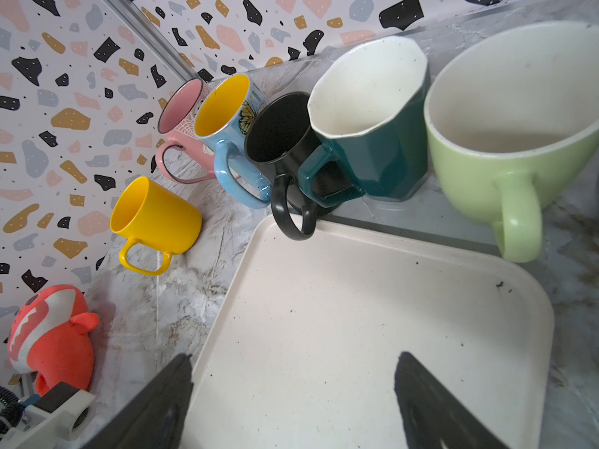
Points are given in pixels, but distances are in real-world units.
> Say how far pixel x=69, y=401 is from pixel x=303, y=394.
A string stretched from pixel x=69, y=401 to pixel x=303, y=394 would measure 248 millimeters.
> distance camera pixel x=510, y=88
The camera depth at pixel x=510, y=88 is 163 millimeters.
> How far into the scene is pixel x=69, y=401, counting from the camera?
The image puts pixel x=69, y=401 at a depth of 258 millimeters.
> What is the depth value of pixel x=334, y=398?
The depth of pixel x=334, y=398 is 209 millimeters.
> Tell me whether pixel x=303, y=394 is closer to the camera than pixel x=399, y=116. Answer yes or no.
No
